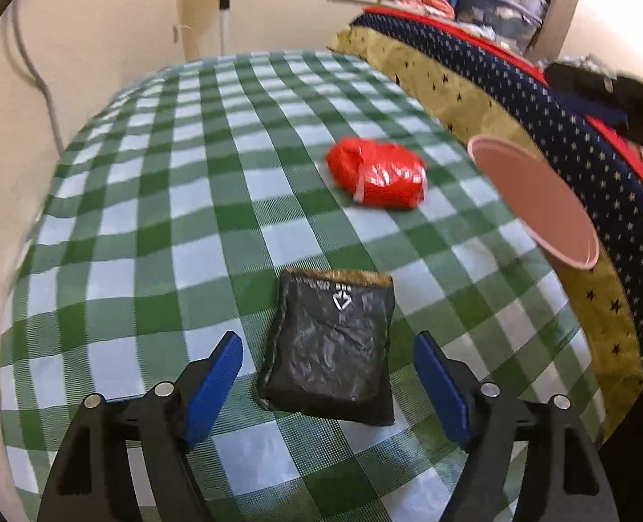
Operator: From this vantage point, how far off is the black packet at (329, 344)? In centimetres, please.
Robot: 13.2cm.
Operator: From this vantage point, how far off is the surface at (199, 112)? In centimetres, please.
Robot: 26.0cm.
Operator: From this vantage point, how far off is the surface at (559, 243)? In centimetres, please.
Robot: 32.6cm.
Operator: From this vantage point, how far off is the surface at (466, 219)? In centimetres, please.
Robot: 19.7cm.
